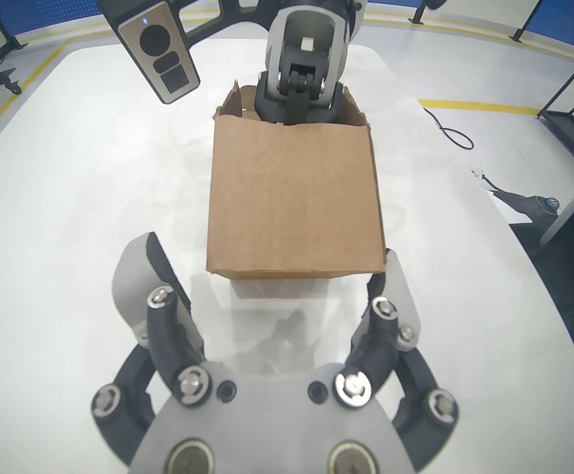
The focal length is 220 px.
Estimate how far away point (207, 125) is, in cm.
25.9
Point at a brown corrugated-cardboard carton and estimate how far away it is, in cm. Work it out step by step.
Position in the image: (296, 208)
Edge pixels: (211, 180), (377, 184)
Apparent size = sqrt((377 - 211)^2 + (184 - 180)^2) = 166 px
Physical size: about 7.9 cm
Depth = focal length * physical size / apparent size = 220 * 7.9 / 166 = 10.5 cm
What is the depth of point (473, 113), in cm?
136.3
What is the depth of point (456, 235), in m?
0.200
